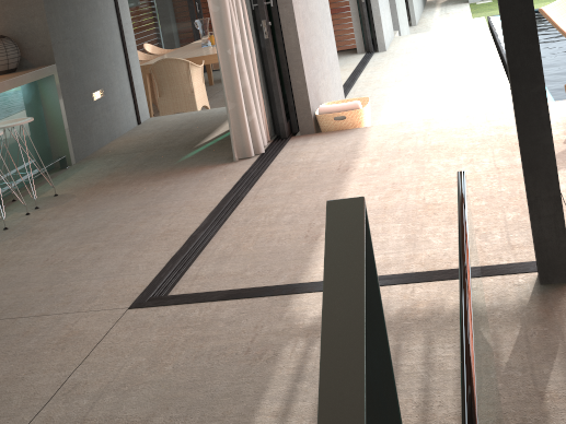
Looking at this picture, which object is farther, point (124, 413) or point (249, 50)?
point (249, 50)

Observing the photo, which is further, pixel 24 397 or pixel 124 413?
pixel 24 397

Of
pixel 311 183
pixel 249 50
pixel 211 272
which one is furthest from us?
pixel 249 50

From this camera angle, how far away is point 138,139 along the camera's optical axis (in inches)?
362

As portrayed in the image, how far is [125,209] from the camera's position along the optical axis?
641 cm

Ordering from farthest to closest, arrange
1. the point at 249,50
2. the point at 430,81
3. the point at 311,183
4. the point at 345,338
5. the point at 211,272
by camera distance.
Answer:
the point at 430,81 → the point at 249,50 → the point at 311,183 → the point at 211,272 → the point at 345,338

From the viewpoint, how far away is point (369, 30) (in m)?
15.7

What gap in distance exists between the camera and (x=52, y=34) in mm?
8242

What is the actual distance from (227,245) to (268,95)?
3.08 meters

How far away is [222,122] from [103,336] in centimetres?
533

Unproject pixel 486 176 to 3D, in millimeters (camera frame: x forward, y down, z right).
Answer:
(5773, -215, 1187)

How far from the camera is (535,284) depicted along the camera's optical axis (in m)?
3.95

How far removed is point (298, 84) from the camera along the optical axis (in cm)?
795

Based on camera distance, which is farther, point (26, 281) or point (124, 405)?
point (26, 281)

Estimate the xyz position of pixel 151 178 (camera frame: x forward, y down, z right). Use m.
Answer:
(7.26, -0.25, -0.99)

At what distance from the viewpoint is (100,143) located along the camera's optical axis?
29.8ft

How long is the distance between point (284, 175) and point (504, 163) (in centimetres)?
151

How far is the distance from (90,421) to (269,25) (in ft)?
16.2

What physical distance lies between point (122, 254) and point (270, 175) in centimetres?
169

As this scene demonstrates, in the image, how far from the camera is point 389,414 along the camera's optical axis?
1.87 meters

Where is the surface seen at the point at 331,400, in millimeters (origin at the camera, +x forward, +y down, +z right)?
(1483, 275, 69)

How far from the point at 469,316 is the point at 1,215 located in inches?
241

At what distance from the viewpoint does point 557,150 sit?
20.0 ft
